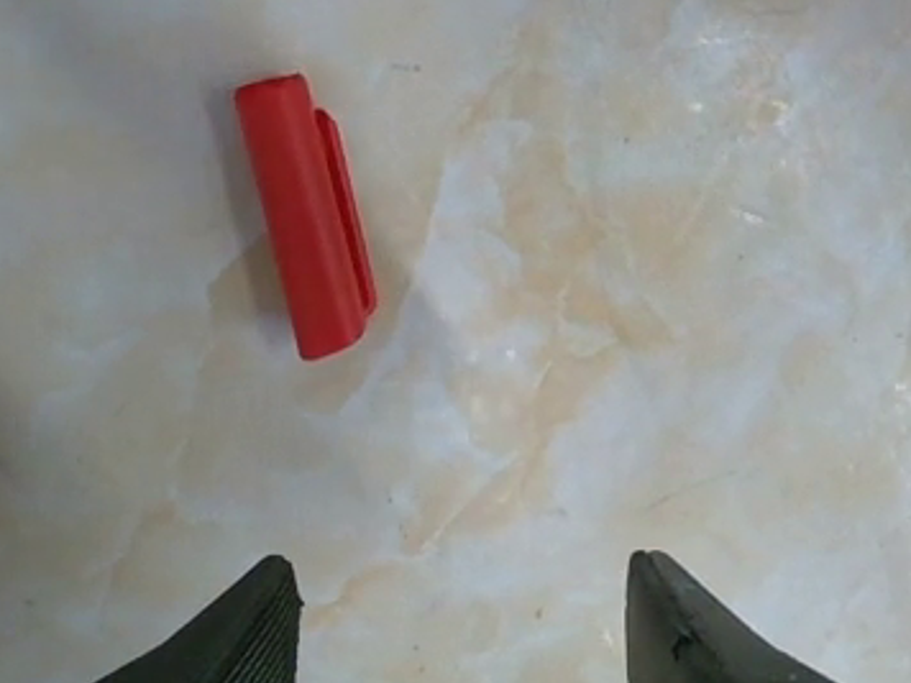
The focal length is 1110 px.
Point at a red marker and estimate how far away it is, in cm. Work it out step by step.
Location: (290, 131)
Endpoints: (277, 77), (345, 347)
Size in pixels = sqrt((345 - 277)^2 + (347 - 77)^2) = 278 px
True size: about 4.2 cm
Depth = focal length * true size / size in pixels = 1110 * 4.2 / 278 = 16.8 cm
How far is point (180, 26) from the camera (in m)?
0.161
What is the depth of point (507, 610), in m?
0.215
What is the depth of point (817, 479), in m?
0.224
